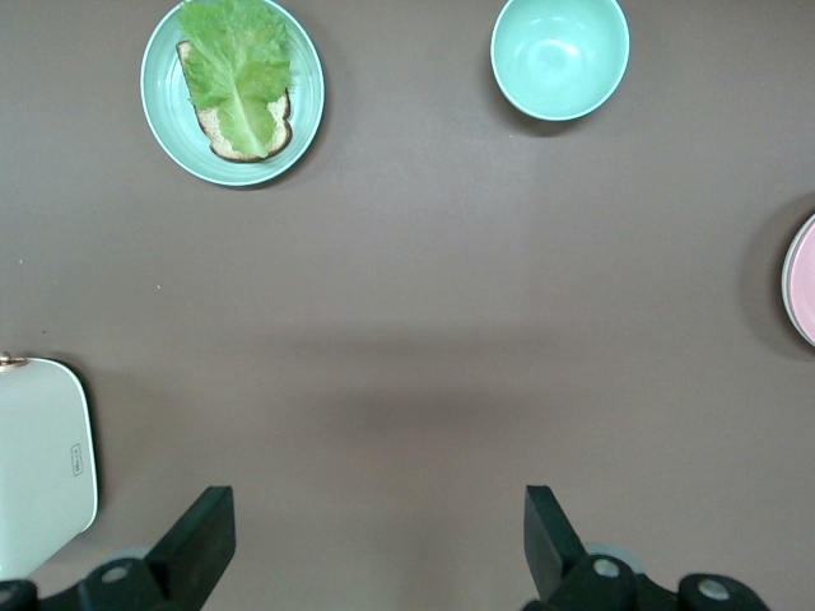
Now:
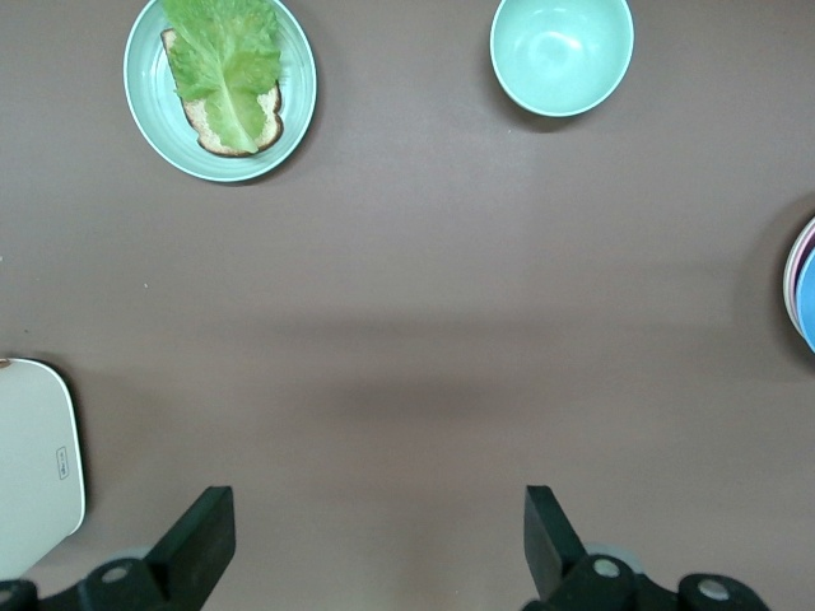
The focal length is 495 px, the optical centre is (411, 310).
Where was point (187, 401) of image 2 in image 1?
[197, 400]
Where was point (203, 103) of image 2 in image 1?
[215, 111]
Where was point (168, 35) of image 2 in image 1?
[183, 46]
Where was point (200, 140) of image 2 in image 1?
[212, 146]
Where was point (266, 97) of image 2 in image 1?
[276, 104]
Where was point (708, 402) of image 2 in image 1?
[710, 401]
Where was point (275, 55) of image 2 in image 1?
[285, 64]
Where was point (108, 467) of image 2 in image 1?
[120, 465]
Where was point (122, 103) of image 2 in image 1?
[138, 112]
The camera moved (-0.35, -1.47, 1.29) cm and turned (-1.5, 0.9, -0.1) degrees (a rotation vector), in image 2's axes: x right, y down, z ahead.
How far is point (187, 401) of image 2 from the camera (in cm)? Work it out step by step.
Match in image 1: (197, 400)
Lens distortion: small
With the camera's turn undone = (197, 400) rotated by (1.5, -0.9, 0.1) degrees = (189, 387)
Disparity in y = 387 - 401 = -14 px
Pixels from centre = 387 - 310 = 77 px
Depth = (focal length × move down - pixels from centre × move ahead) / disparity = (495 × (-1.47) - 77 × 1.29) / (-14) = (-727.65 - 99.33) / (-14) = -826.98 / (-14) = 59.1 cm
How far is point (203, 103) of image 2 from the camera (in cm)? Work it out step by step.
Match in image 1: (215, 111)
Lens distortion: small
With the camera's turn undone = (215, 111) rotated by (1.5, -0.9, 0.1) degrees = (204, 94)
Disparity in y = 94 - 103 = -9 px, too small to triangulate
Estimated depth ≈ 50.9 cm
